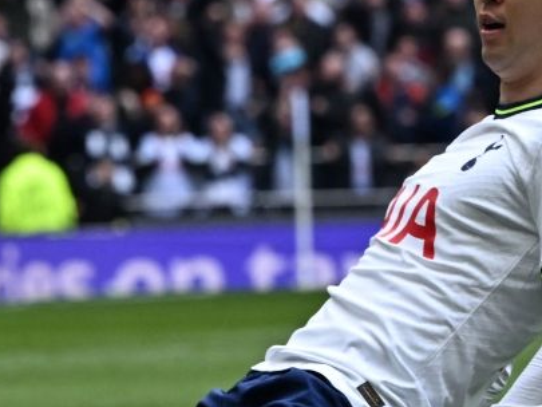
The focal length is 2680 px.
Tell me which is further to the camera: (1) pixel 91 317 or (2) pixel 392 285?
(1) pixel 91 317

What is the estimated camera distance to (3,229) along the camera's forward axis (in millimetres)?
27779

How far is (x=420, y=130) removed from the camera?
99.9 ft

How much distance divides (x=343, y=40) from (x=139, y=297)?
16.9 ft

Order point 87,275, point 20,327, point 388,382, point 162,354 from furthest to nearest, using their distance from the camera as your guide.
1. point 87,275
2. point 20,327
3. point 162,354
4. point 388,382

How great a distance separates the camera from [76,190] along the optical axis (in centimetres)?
2852

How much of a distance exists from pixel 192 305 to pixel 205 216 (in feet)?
11.5

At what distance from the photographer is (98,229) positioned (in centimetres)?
2844

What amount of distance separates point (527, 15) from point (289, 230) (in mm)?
22232

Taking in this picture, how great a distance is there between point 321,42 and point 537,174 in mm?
25123

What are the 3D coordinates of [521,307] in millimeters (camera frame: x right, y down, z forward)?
(597, 247, 6398)

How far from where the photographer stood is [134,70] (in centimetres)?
2960

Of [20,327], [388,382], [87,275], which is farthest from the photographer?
[87,275]

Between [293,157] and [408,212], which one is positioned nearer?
[408,212]

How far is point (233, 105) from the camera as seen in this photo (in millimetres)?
30485

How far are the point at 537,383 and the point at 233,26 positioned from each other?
24380 mm

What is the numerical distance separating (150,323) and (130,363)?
175 inches

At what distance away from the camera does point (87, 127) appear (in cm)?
2892

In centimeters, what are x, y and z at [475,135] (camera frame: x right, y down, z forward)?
(50, -16, 653)

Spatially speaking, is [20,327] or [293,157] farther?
[293,157]

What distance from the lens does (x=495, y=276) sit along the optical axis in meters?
6.36

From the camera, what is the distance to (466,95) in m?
30.6

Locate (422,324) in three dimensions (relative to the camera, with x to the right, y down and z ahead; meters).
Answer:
(0.36, 0.29, 6.34)
